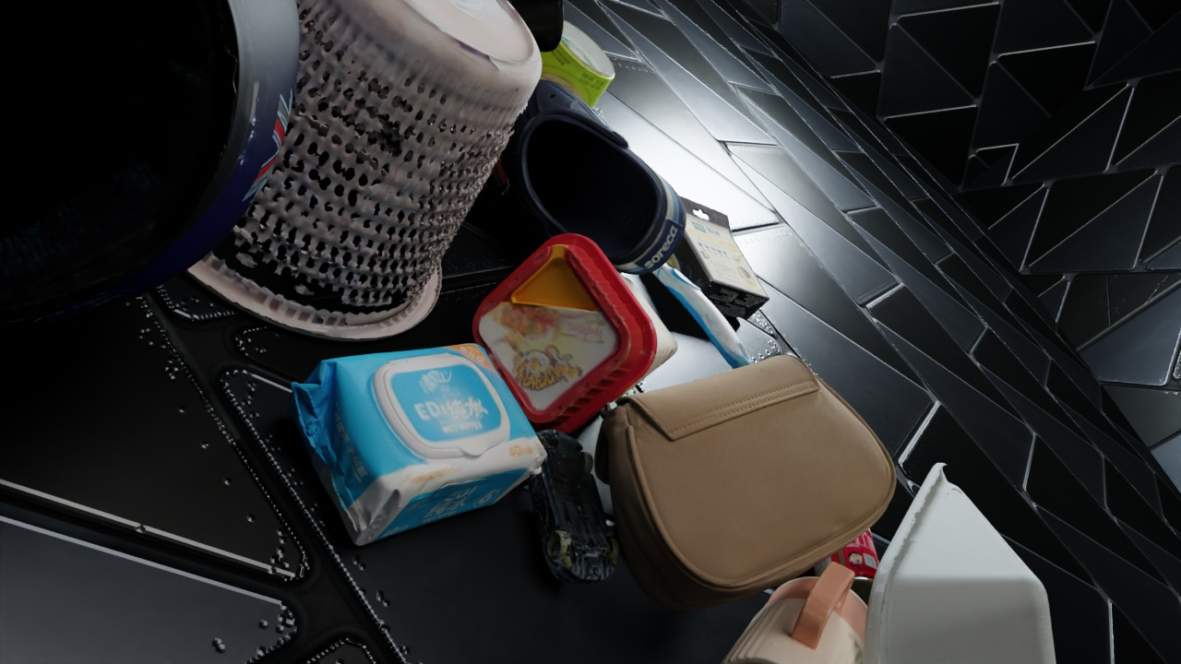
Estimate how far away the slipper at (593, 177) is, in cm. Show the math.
Edge pixels: (519, 117), (665, 263)
Physical span parallel to the image plane ≈ 17.3 cm
Span in the image = √((665 − 519)² + (263 − 117)²) = 206 px
Focal length ≈ 850 px
Depth = focal length × physical span / span in the image = 850 × 17.3 / 206 = 71.4 cm
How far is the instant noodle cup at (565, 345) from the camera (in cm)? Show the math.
Edge pixels: (515, 269), (616, 400)
Physical span parallel to the image plane ≈ 12.1 cm
Span in the image = √((616 − 515)² + (400 − 269)²) = 165 px
Depth = focal length × physical span / span in the image = 850 × 12.1 / 165 = 62.3 cm
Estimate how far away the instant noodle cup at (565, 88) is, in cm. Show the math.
Edge pixels: (568, 22), (508, 149)
Physical span parallel to the image plane ≈ 14.0 cm
Span in the image = √((568 − 508)² + (149 − 22)²) = 140 px
Depth = focal length × physical span / span in the image = 850 × 14.0 / 140 = 85.0 cm
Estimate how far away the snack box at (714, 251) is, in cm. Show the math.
Edge pixels: (685, 216), (768, 300)
Physical span parallel to the image plane ≈ 13.1 cm
Span in the image = √((768 − 685)² + (300 − 216)²) = 118 px
Depth = focal length × physical span / span in the image = 850 × 13.1 / 118 = 94.4 cm
